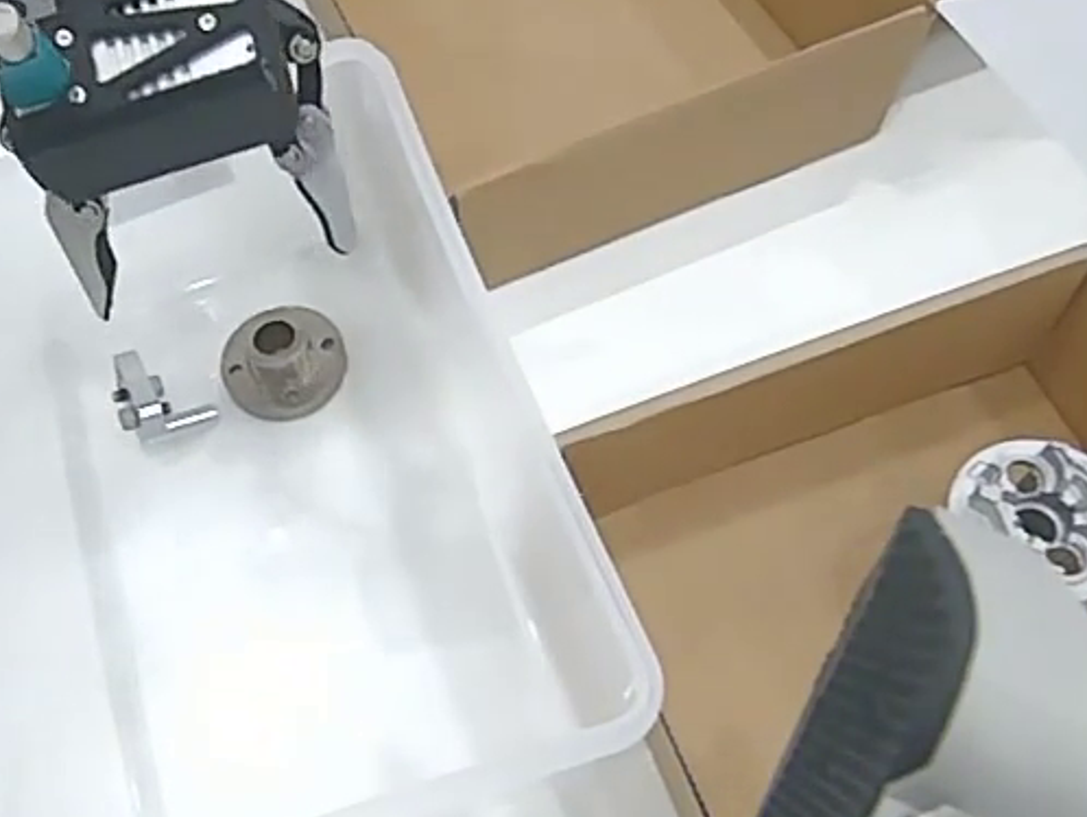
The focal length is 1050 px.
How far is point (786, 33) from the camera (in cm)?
50.1
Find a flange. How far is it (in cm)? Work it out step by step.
Pixel: (271, 361)
Endpoints: (228, 392), (339, 336)
Span in pixels = sqrt((339 - 228)^2 + (392 - 336)^2) = 124 px
Physical span ≈ 5.4 cm
Distance from the camera = focal length * physical span / span in pixels = 1050 * 5.4 / 124 = 45.7 cm
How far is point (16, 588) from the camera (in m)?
0.43
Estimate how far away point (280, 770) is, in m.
0.39
